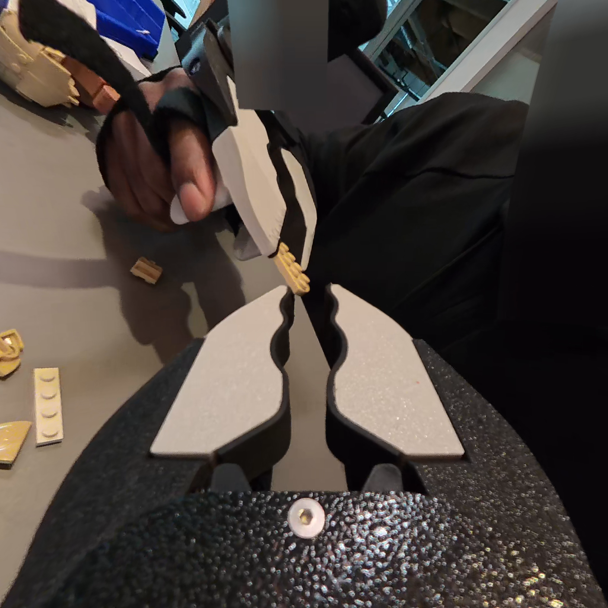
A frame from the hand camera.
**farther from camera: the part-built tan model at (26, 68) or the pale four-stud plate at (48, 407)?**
part-built tan model

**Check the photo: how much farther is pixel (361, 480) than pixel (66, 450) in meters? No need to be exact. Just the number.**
0.09

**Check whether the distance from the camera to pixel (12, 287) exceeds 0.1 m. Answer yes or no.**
Yes.

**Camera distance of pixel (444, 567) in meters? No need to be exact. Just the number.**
0.04

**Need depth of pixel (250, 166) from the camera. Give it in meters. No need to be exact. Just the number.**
0.13

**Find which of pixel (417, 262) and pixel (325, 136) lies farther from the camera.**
pixel (325, 136)

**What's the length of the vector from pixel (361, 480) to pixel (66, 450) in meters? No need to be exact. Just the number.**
0.18

